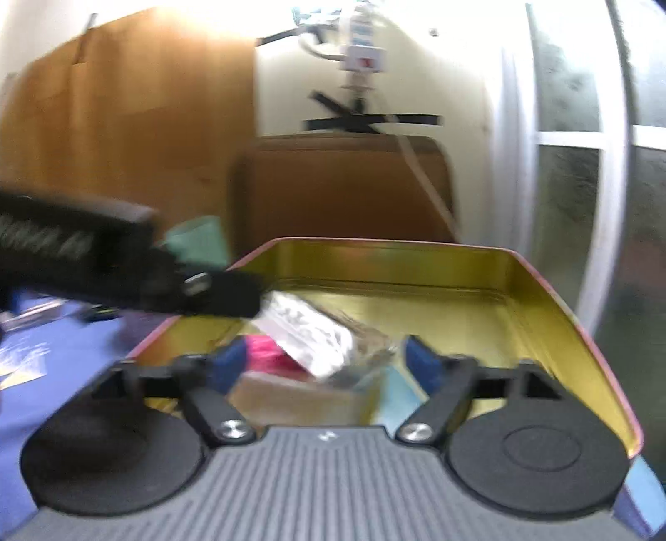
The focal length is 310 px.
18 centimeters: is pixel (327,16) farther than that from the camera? yes
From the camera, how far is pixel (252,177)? Close to 48.9 centimeters.
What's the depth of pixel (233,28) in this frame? About 41.4 centimeters from the camera.
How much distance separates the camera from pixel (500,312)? Maybe 32.8 centimeters.
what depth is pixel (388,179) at 48.7 centimeters or so.
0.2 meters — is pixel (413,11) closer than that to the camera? no
